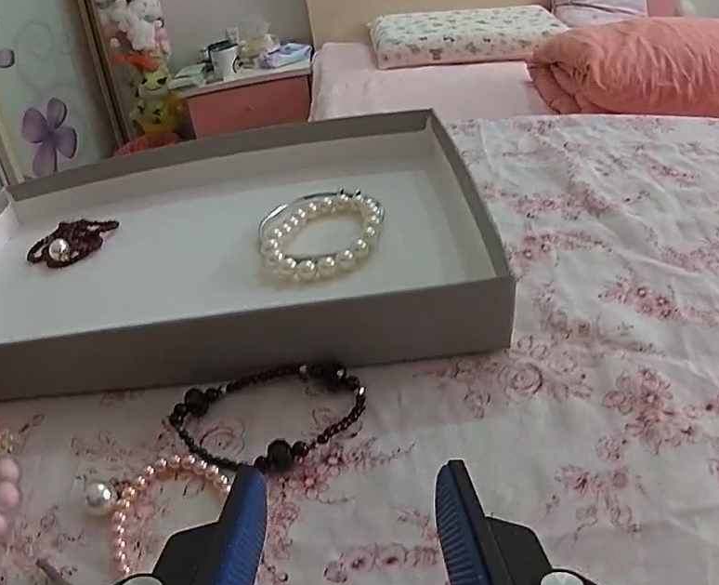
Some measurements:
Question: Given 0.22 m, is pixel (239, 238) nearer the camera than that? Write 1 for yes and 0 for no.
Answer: 0

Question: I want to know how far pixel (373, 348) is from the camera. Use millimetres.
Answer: Depth: 215 mm.

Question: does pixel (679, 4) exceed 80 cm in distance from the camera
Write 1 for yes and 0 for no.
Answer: 1

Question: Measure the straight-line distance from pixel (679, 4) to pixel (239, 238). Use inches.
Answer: About 98.3 in.

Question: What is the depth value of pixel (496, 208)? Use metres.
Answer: It's 0.318 m away.

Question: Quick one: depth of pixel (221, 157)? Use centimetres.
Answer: The camera is 38.2 cm from pixel (221, 157).

